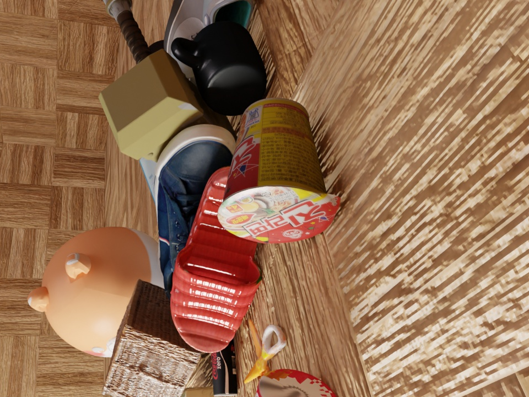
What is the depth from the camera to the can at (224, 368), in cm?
66.7
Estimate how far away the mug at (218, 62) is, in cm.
61.8
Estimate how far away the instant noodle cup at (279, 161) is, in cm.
47.1
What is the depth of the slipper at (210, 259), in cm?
59.8
